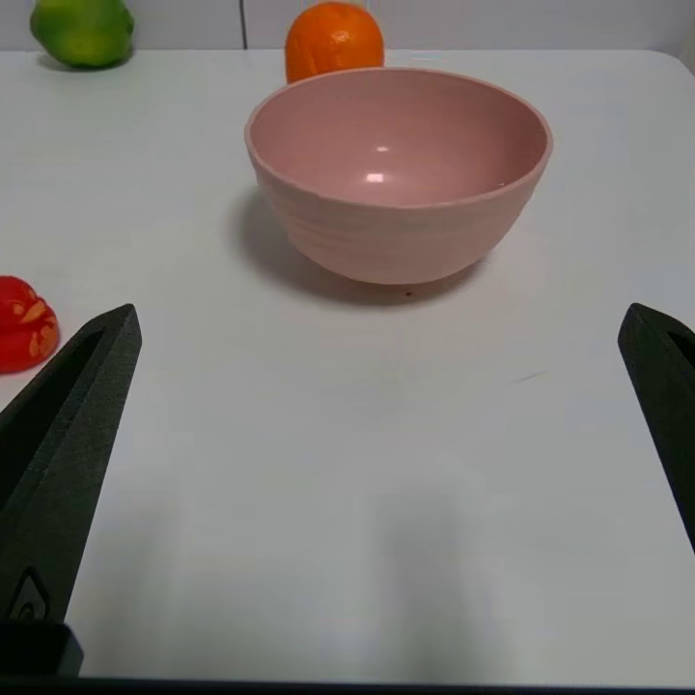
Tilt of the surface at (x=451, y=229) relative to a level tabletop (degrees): 76
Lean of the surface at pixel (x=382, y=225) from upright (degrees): 13
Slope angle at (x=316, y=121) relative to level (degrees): 78
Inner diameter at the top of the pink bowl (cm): 14.3
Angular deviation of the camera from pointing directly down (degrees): 45
